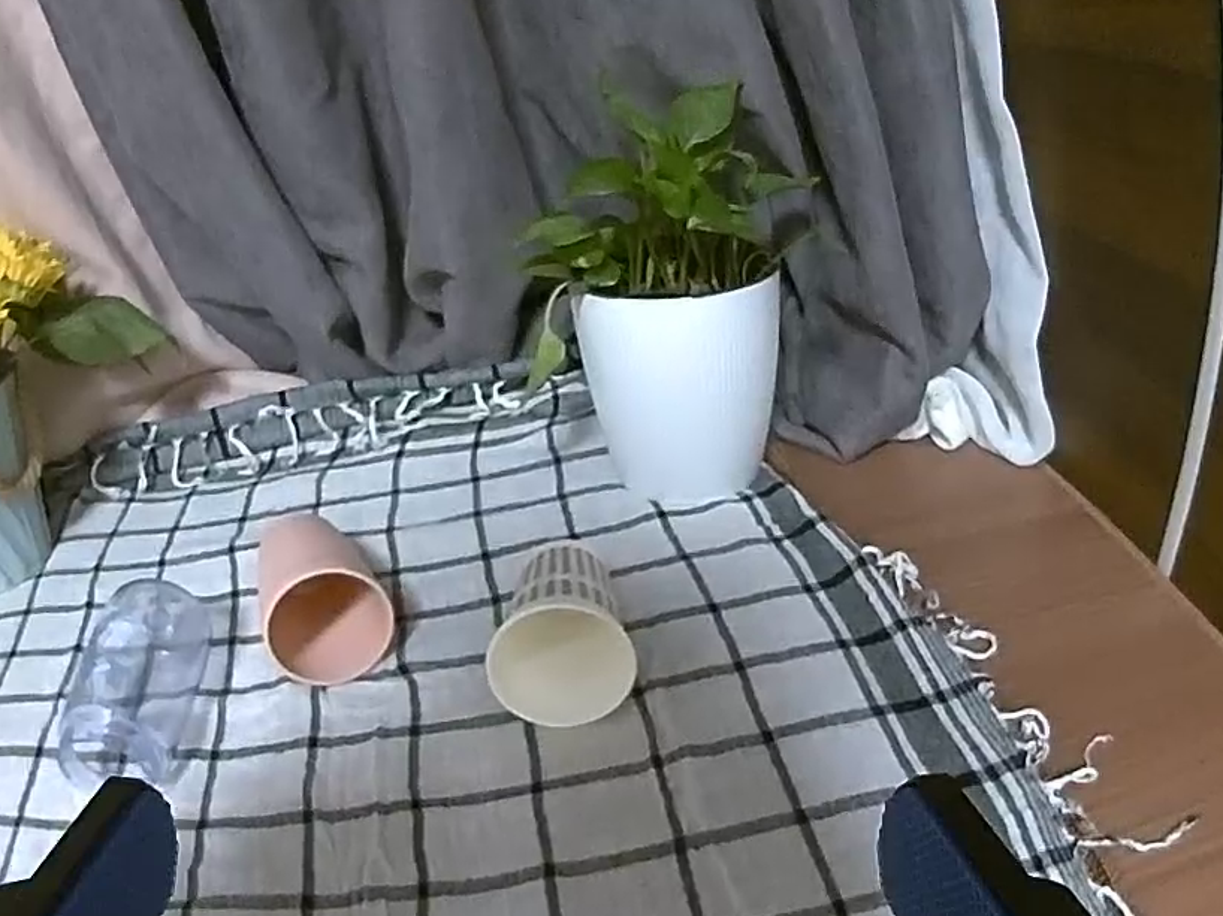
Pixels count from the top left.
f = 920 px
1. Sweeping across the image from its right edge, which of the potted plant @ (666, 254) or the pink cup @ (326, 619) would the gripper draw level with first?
the potted plant
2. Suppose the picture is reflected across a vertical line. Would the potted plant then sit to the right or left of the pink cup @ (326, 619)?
left
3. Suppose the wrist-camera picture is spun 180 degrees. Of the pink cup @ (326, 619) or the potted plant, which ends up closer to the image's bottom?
the potted plant
